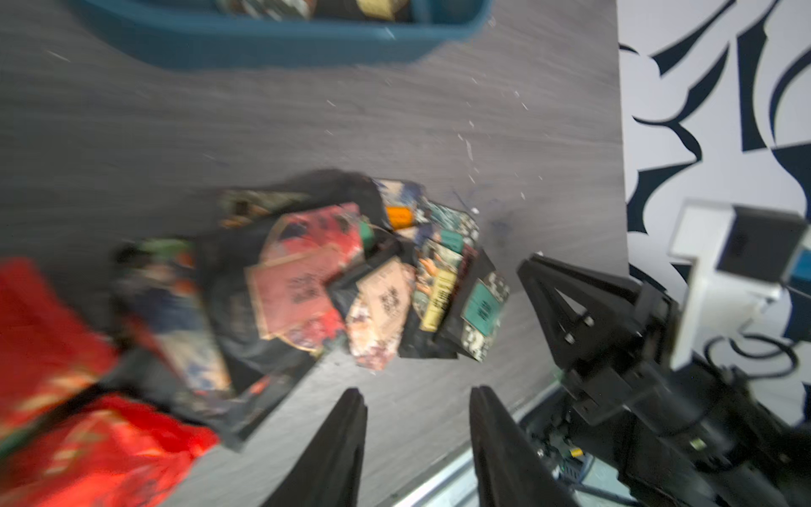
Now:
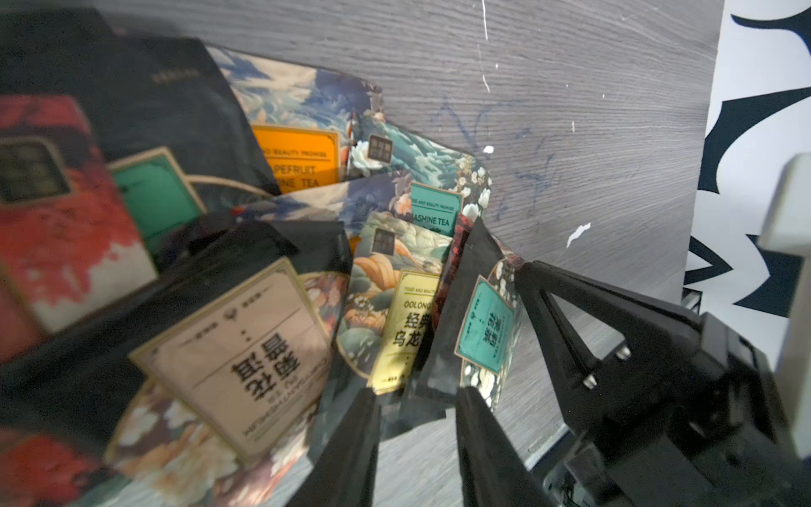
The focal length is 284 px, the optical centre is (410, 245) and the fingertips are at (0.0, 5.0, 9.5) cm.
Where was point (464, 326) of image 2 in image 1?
[467, 304]
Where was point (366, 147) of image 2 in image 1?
[420, 212]
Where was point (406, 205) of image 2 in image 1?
[438, 238]
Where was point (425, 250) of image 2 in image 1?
[448, 259]
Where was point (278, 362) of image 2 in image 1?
[393, 299]
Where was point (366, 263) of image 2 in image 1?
[424, 262]
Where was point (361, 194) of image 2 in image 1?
[421, 232]
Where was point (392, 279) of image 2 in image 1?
[434, 271]
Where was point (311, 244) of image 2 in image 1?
[408, 250]
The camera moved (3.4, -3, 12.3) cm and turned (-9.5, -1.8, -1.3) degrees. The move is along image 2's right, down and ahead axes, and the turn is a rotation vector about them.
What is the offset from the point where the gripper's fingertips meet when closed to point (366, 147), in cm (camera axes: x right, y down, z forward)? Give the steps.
In image 1: (420, 212)
Lens distortion: small
Corrected for the turn = (420, 212) rotated by (9.5, 1.8, 1.3) degrees = (431, 163)
Parallax in x = 431 - 366 = 65 px
Pixels from centre = 431 - 410 = 21 px
Depth = (focal length * move right - pixels from centre * move ahead) / parallax = (284 * 3.4 - 21 * 12.3) / 65 = (965.6 - 258.3) / 65 = 707.3 / 65 = 10.9 cm
Right of the camera: about -1.7 cm
Down from the camera: about -3.5 cm
Offset = (right, down, depth) - fingertips = (-1.7, -3.5, 10.9) - (0.0, 5.0, 9.5) = (-1.7, -8.5, 1.4) cm
If I closed now, would that point be between the fingertips? no
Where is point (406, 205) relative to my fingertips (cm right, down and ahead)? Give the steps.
In image 1: (438, 238)
Lens distortion: small
Corrected for the turn = (438, 238) rotated by (9.5, 1.8, 1.3) degrees = (448, 191)
Parallax in x = 448 - 406 = 42 px
Pixels from centre = 448 - 410 = 38 px
Depth = (focal length * move right - pixels from centre * move ahead) / parallax = (284 * 3.4 - 38 * 12.3) / 42 = (965.6 - 467.4) / 42 = 498.2 / 42 = 11.9 cm
Right of the camera = (x - centre x) * depth / focal length = (406 - 410) * 11.9 / 284 = -0.2 cm
Down from the camera = (y - centre y) * depth / focal length = (205 - 245) * 11.9 / 284 = -1.7 cm
Offset = (right, down, depth) - fingertips = (-0.2, -1.7, 11.9) - (0.0, 5.0, 9.5) = (-0.2, -6.7, 2.4) cm
If I closed now, would that point be between the fingertips? no
